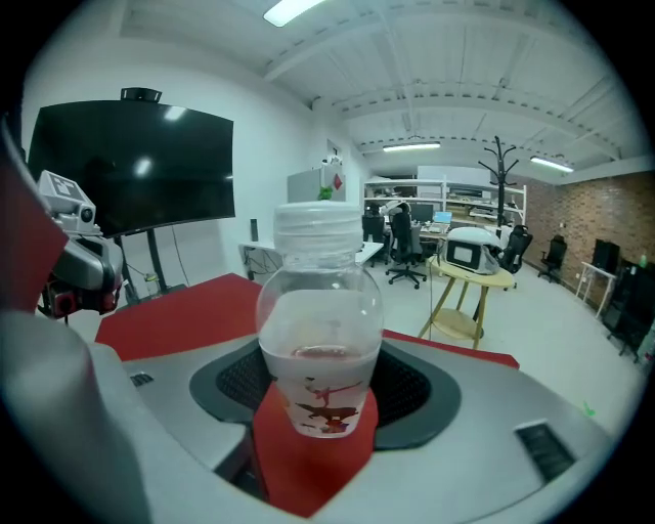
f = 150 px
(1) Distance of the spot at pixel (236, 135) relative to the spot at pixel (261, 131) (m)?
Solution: About 0.320 metres.
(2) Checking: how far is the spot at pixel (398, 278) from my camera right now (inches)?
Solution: About 92.6 inches.
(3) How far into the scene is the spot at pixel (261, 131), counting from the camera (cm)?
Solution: About 131.3 centimetres.
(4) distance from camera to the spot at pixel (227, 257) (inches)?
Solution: About 51.7 inches.
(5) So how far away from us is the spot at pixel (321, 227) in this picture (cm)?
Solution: About 6.2 centimetres.
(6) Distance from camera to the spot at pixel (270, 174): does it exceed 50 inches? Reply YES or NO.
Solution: YES.
